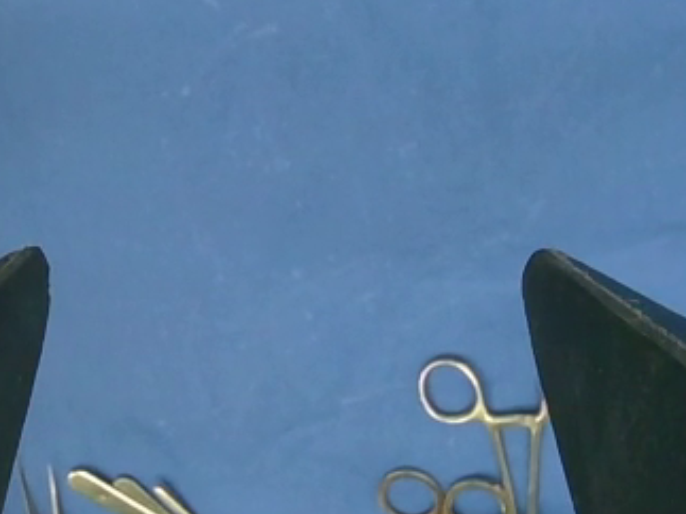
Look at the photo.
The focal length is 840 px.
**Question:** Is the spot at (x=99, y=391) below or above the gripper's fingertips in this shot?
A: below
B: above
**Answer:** A

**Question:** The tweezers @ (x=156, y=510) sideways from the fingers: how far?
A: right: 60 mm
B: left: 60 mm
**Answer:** B

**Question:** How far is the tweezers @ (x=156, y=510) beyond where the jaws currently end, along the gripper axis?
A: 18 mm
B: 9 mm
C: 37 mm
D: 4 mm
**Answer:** C

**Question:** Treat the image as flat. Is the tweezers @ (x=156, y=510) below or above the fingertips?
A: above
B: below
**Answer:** B

